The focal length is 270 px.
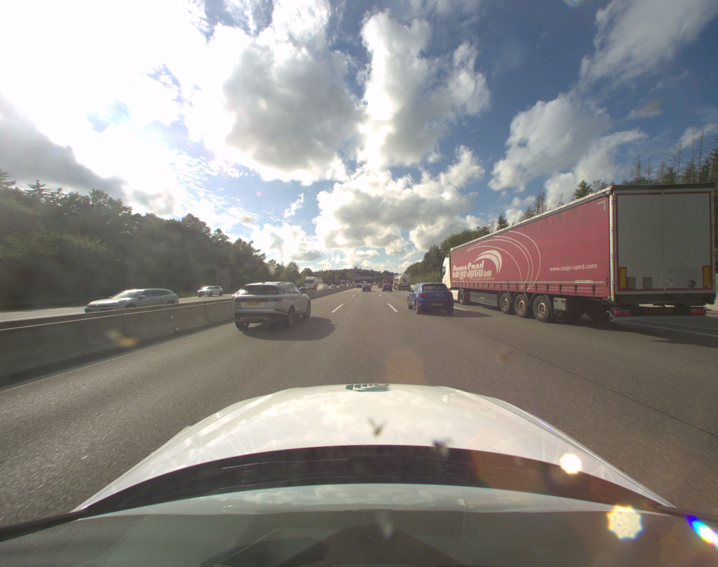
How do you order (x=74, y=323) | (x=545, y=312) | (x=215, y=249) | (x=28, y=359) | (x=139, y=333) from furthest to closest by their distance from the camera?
(x=215, y=249), (x=545, y=312), (x=139, y=333), (x=74, y=323), (x=28, y=359)

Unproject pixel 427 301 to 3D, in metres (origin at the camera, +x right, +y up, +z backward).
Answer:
(2.74, -0.84, -11.53)

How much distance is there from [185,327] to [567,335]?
11810mm

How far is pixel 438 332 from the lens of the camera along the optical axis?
27.1ft

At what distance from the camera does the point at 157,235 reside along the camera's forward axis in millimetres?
63754

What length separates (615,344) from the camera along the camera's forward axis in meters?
6.28

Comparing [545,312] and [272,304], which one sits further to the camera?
[545,312]

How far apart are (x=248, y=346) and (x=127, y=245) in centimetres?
5744

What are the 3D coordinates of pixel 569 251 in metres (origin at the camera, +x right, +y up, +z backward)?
(6.48, 0.94, -8.49)

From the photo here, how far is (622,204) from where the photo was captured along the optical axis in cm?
668

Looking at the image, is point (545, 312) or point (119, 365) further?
point (545, 312)

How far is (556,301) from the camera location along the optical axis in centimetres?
913

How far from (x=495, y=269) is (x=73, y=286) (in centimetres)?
4560

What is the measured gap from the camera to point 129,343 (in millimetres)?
6959

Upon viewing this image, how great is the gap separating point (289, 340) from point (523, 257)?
9608 mm

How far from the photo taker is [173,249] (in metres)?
66.8

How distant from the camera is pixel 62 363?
5.43 meters

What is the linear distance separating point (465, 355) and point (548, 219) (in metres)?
6.87

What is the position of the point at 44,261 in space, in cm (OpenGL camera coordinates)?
(-3401, 214, -2861)

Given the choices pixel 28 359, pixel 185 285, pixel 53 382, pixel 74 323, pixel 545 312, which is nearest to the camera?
pixel 53 382

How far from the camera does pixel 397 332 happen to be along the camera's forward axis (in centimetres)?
835

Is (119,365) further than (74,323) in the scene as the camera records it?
No

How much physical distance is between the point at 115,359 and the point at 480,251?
50.6 feet
